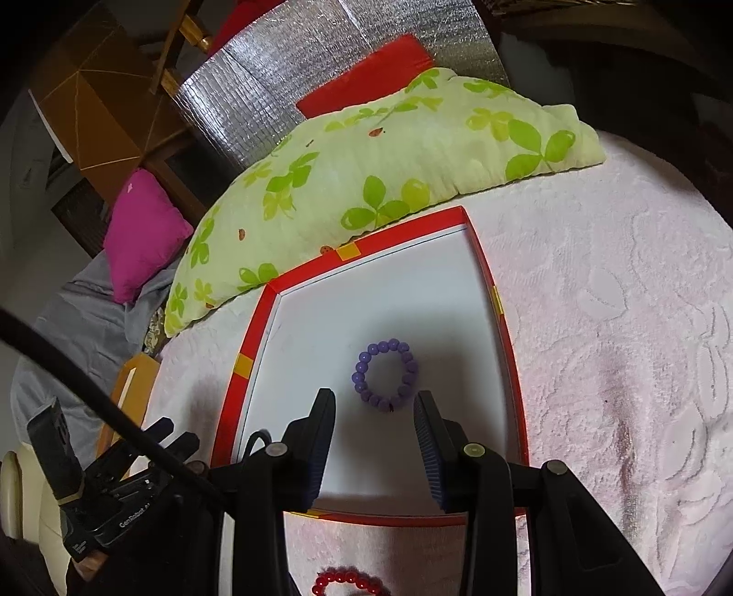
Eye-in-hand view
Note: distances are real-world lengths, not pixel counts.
Judging from the image, how far is the spot at (302,260) from the spot at (199,396)? No need to be exact.
10 inches
Judging from the image, how far is the spot at (494,242) from the spot at (253,173)? No need to be exact.
18 inches
Judging from the image, how far is the spot at (143,381) from the spot at (177,325)? No need to be exact.
7 inches
Of the spot at (253,173) and the spot at (302,260), which lies nearer to the camera?
The spot at (302,260)
the spot at (534,346) further than 5 inches from cam
(yes/no)
Yes
Figure out the depth difference between the spot at (199,396) and the closer spot at (494,242)
No need to be exact.
4 inches
Let me know the depth of the spot at (177,325). No need to be exact.
21 inches
Tell me the distance between the camera and the spot at (143,381). No need to be exact.
19 inches
